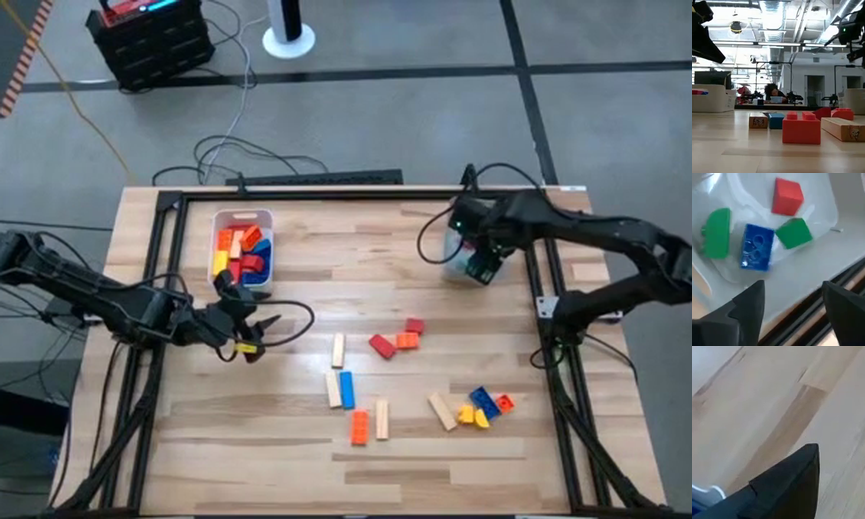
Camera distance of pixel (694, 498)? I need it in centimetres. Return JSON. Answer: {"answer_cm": 24.1}
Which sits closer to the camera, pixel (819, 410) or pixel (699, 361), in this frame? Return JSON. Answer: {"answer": "pixel (819, 410)"}
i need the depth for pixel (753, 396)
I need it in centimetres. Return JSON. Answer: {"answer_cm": 33.0}
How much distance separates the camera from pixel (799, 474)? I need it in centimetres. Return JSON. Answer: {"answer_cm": 8.3}
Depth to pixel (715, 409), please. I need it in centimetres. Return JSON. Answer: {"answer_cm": 33.5}
